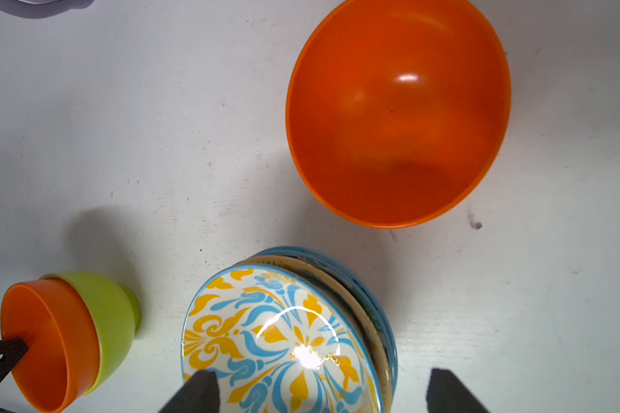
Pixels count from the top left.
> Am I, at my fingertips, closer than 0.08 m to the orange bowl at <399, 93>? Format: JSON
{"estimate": false}
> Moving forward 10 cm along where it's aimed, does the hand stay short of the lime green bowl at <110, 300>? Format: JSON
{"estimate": true}
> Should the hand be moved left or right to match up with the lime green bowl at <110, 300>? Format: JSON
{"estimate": "left"}
